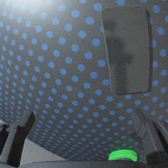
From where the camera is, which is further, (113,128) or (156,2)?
(113,128)

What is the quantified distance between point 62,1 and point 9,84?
23.2cm

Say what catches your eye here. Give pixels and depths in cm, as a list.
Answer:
- phone [127,47]: 15.9 cm

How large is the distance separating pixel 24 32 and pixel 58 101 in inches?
6.25

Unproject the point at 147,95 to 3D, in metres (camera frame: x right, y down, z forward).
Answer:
(0.119, 0.022, 0.196)

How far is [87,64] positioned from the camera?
0.193 meters

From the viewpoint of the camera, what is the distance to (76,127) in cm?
27.4

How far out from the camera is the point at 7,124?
1.204 feet

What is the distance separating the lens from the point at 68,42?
181mm

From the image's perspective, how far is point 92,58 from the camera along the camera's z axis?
0.186 m

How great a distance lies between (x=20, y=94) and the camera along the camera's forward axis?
0.865 feet

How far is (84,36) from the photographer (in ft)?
0.564

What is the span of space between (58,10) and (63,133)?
0.293 metres

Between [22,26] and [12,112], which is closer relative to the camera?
[22,26]

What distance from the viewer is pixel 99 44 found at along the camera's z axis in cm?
17.3

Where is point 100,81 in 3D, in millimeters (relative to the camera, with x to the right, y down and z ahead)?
(29, -5, 203)

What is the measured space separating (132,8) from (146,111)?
19.0 cm

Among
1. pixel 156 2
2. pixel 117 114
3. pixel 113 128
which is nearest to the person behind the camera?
pixel 156 2
